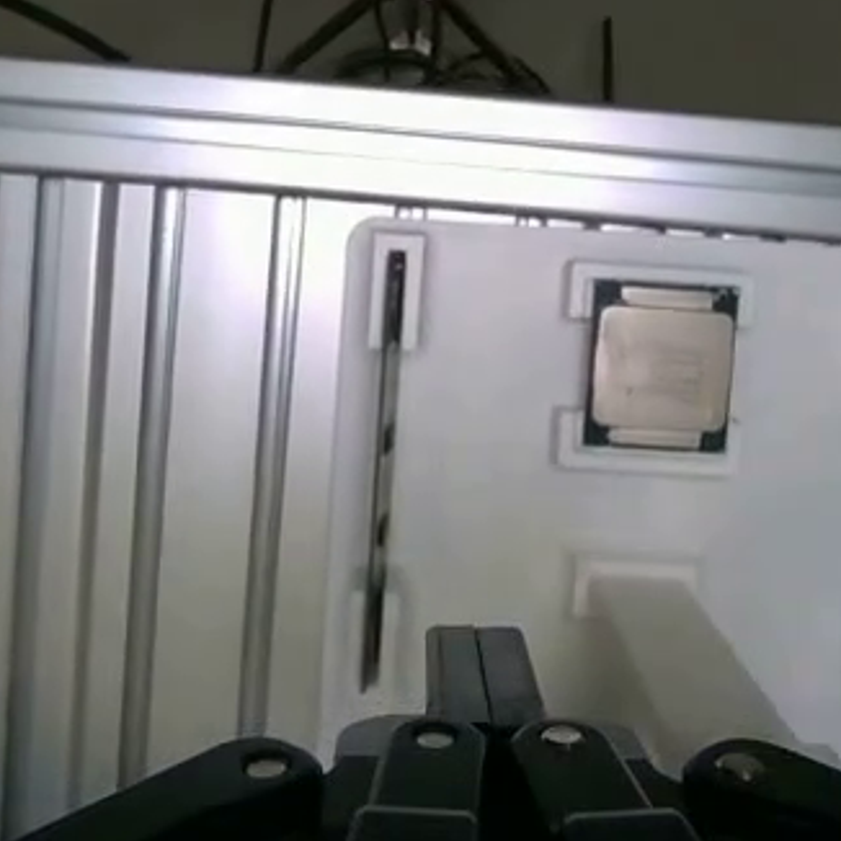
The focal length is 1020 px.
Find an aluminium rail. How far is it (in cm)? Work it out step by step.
Position in the image: (96, 112)
Opposite edges: (400, 199), (409, 94)
Size in pixels = √((409 - 400)² + (199 - 94)²) = 105 px
Actual size ≈ 3.5 cm
Distance from the camera = focal length · actual size / size in pixels = 1020 · 3.5 / 105 = 34.0 cm
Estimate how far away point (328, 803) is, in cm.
10.4
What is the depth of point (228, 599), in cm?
33.9
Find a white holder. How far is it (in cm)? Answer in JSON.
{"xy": [767, 504], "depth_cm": 32.9}
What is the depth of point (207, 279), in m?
0.335
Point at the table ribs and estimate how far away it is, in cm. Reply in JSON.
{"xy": [42, 424], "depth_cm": 33.7}
